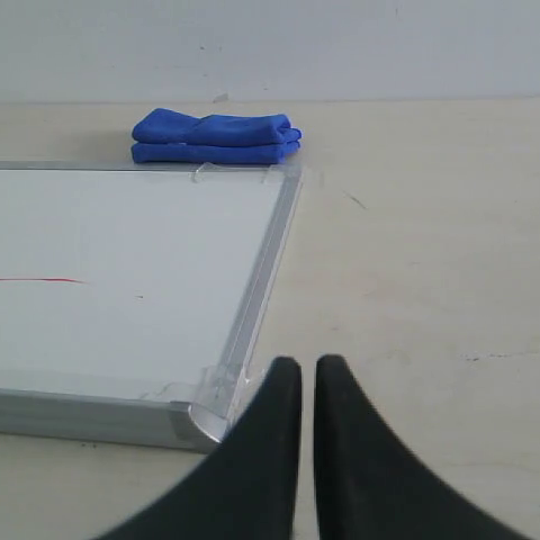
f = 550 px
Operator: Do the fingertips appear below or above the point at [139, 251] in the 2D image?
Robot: In the 2D image, the fingertips are below the point at [139, 251].
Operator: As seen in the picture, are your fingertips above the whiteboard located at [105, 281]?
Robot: No.
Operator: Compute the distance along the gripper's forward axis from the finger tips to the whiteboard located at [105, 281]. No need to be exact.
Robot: The remaining forward travel before the fingers are even with the whiteboard located at [105, 281] is 0.29 m.
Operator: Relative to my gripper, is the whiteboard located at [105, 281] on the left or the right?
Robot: Measured against the claw, the whiteboard located at [105, 281] lies left.
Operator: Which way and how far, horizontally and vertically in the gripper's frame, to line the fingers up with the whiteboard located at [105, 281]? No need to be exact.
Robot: The alignment correction needed for the whiteboard located at [105, 281] in gripper coordinates is 0.15 m left and 0.10 m down.
